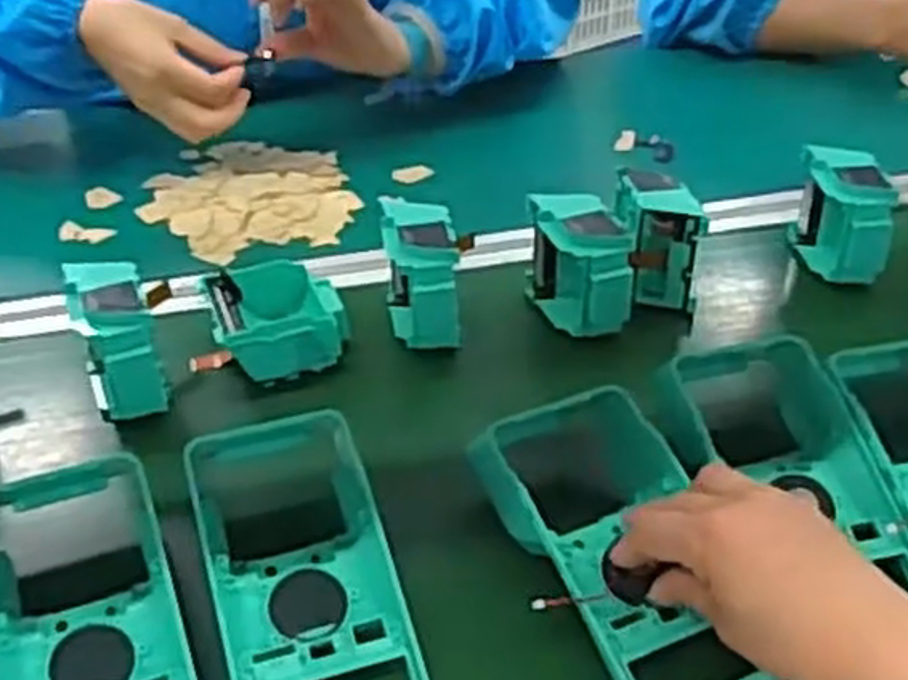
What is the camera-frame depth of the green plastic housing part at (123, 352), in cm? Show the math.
Edge pixels: (93, 263), (141, 420)
Physical span across the line of sight: about 9.4 cm
Span in the image = sqrt((141 - 93)^2 + (420 - 263)^2) = 164 px
Focal length: about 1130 px
Depth = focal length * physical span / span in the image = 1130 * 9.4 / 164 = 64.8 cm
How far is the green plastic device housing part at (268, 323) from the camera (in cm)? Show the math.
Edge pixels: (213, 328), (349, 328)
Physical span across the line of sight: about 8.4 cm
Span in the image = 349 - 213 = 136 px
Depth = focal length * physical span / span in the image = 1130 * 8.4 / 136 = 69.8 cm
